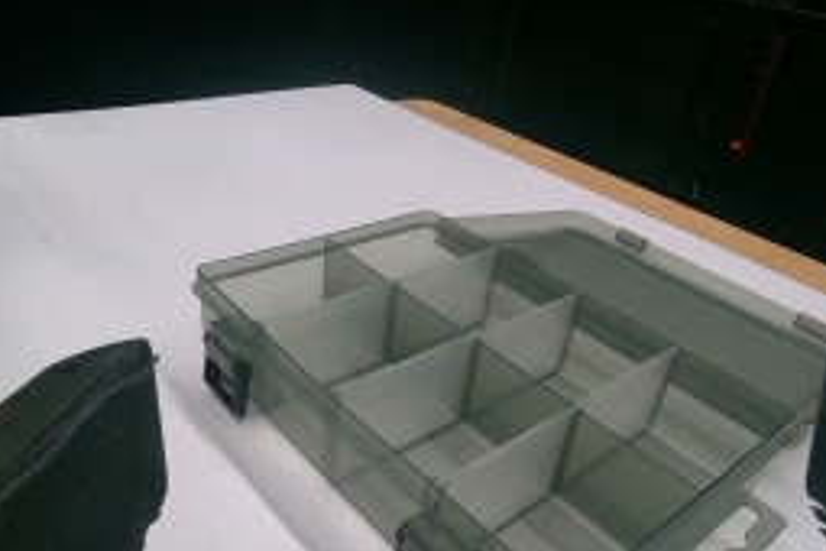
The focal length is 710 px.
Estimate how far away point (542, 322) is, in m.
0.289
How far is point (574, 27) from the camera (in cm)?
158.0
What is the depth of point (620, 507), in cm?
22.9
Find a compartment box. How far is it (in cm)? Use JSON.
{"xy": [542, 393], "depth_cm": 24.6}
